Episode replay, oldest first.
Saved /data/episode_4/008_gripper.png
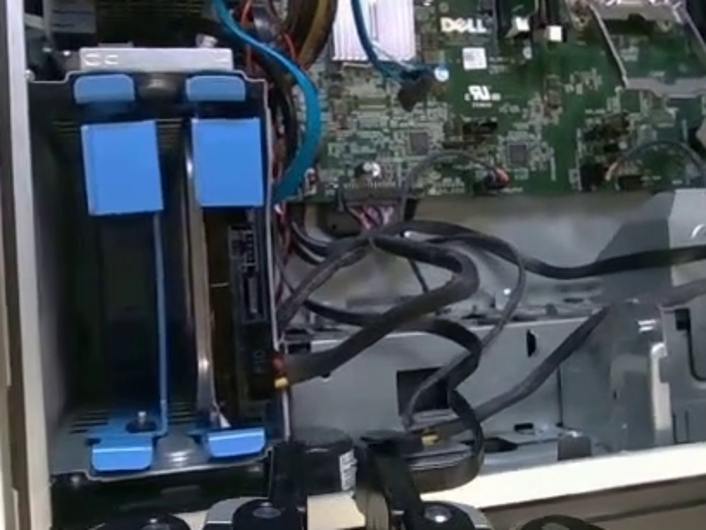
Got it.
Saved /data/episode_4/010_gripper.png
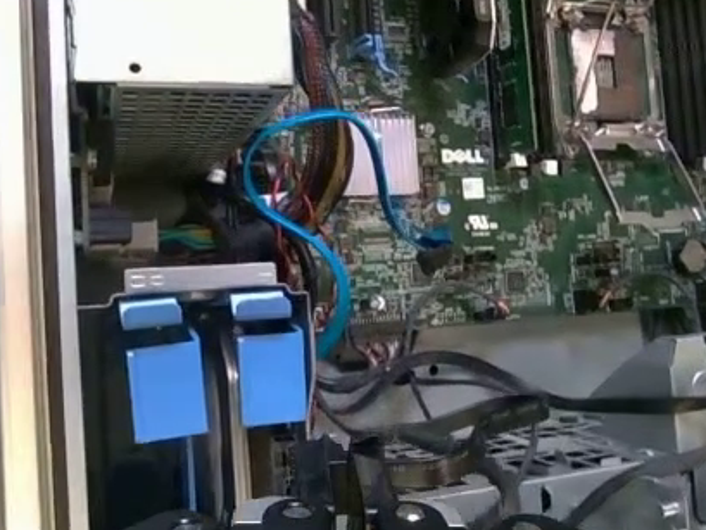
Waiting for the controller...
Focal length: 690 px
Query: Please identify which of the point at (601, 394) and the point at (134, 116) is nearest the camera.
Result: point at (134, 116)
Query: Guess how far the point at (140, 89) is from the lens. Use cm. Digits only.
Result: 18.3
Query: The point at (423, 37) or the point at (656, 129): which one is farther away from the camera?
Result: point at (656, 129)
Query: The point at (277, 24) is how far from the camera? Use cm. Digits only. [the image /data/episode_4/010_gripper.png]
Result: 19.7
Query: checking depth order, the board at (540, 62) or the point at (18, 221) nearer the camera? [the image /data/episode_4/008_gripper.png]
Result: point at (18, 221)
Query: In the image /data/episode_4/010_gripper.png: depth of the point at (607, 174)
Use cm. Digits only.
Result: 42.0
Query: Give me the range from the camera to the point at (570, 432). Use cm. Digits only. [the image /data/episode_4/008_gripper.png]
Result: 28.2
